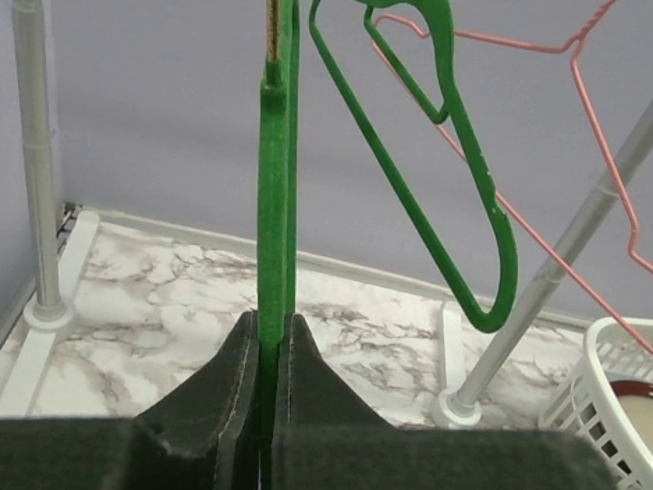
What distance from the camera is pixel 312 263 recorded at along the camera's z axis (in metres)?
0.84

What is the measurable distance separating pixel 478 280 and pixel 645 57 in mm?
382

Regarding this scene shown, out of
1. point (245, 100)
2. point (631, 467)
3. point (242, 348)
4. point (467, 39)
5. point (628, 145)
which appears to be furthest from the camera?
point (245, 100)

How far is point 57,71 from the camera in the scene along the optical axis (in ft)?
2.23

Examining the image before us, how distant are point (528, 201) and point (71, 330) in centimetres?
62.9

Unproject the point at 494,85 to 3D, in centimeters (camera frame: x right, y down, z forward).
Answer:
(20.5, -19.5, 68.0)

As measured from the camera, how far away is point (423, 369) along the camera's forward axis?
2.436 ft

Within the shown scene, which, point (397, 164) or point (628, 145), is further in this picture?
point (397, 164)

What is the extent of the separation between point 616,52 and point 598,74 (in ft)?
0.10

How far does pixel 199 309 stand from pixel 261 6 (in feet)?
1.25

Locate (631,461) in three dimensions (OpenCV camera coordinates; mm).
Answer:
(298, 212, 539)

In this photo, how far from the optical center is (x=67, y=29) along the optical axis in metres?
0.65

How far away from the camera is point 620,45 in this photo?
64.3 centimetres

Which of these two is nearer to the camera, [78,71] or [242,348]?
[242,348]

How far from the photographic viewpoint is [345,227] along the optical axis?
82.7 centimetres

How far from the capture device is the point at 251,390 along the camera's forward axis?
90 millimetres

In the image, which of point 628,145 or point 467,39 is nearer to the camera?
point 628,145

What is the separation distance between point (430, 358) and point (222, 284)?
30.8 centimetres

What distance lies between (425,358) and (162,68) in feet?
1.70

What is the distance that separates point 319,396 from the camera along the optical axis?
0.287 ft

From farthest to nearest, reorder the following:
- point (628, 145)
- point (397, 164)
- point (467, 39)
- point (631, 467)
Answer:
point (397, 164) > point (467, 39) > point (631, 467) > point (628, 145)

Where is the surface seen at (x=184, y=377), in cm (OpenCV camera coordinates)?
(-16.7, 15.6, 62.8)

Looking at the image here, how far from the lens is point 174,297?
0.71 metres
